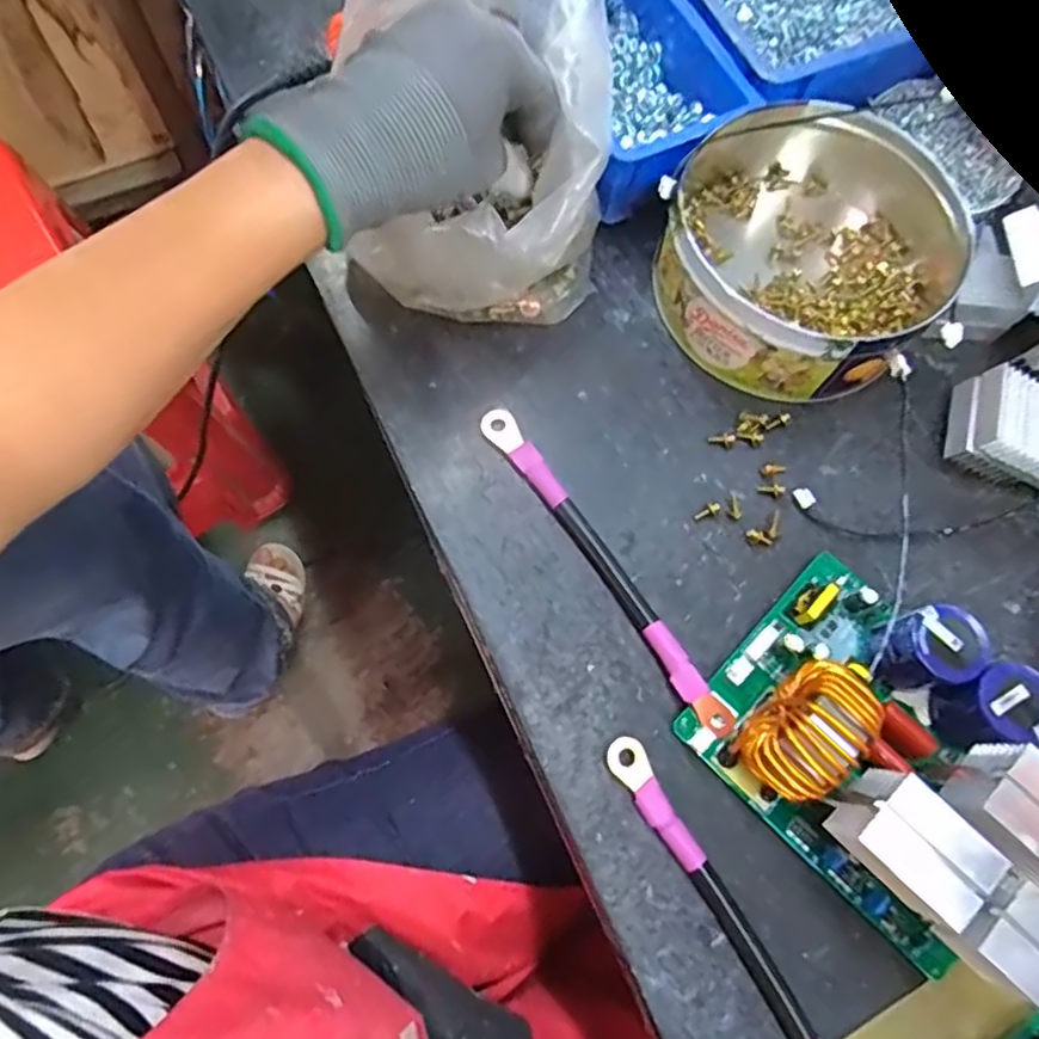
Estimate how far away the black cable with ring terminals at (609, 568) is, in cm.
36.6
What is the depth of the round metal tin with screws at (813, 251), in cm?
40.1
